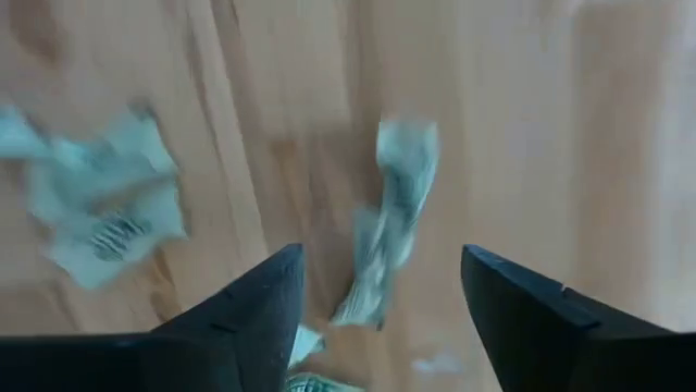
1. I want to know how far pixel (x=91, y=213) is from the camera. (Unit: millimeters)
145 millimeters
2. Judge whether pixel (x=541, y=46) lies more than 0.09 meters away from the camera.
yes
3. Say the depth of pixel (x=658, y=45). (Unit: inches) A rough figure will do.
5 inches
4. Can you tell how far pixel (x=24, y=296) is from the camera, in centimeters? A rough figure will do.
16 centimeters
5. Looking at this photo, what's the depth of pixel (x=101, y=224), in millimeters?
146 millimeters
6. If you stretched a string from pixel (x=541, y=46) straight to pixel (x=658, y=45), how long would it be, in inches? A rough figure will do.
2 inches
